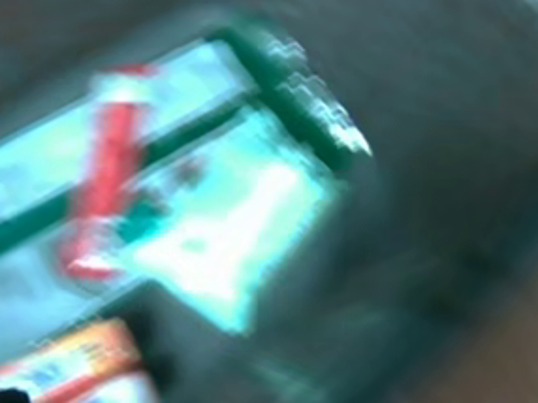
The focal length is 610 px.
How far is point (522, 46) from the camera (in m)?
0.30
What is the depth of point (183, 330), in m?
0.40
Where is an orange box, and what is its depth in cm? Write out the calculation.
Pixel: (81, 358)
Edge pixels: (45, 345), (70, 398)
Size in the image = √((70 - 45)² + (398 - 345)²) = 59 px
Physical size ≈ 3.2 cm
Distance from the camera = focal length × physical size / size in the image = 610 × 3.2 / 59 = 33.1 cm
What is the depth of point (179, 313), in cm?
40.6
